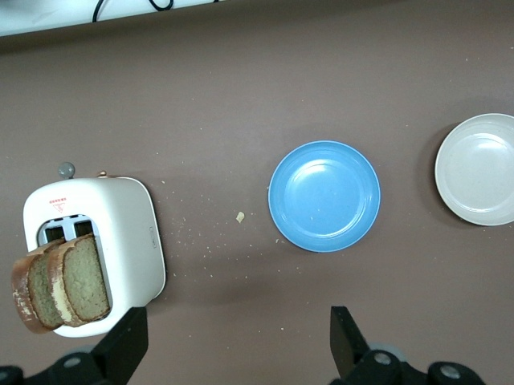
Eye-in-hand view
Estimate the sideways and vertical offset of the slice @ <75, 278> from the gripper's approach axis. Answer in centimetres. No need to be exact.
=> left by 22 cm, then down by 6 cm
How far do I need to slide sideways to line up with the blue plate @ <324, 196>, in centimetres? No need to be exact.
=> right by 13 cm
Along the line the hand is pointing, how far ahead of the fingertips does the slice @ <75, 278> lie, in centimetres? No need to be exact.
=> 21 cm
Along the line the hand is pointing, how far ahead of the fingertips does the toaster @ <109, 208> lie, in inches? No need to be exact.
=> 11 in
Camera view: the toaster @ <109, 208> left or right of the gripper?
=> left
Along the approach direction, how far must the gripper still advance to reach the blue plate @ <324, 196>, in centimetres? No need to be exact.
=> 41 cm
